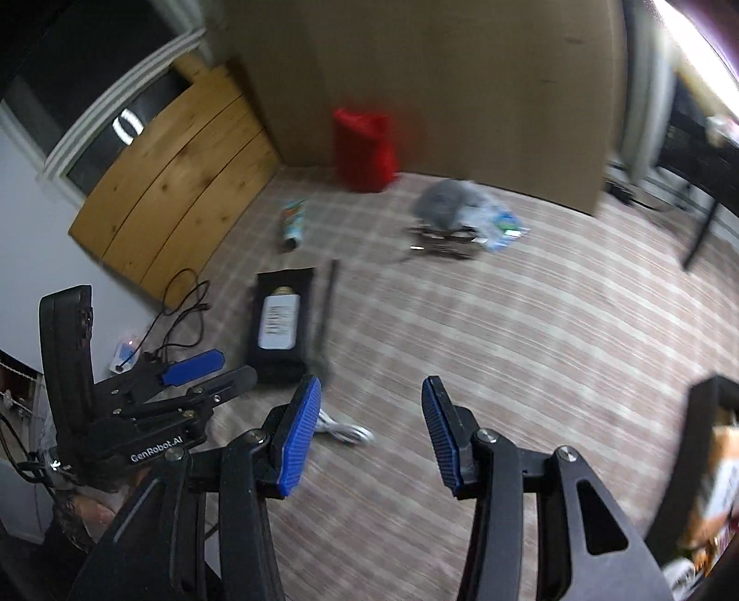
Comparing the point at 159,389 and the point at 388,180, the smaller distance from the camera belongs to the point at 159,389.
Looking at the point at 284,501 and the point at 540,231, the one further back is the point at 540,231.
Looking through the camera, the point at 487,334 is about 9.0 inches away.
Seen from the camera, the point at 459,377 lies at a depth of 8.8 inches.
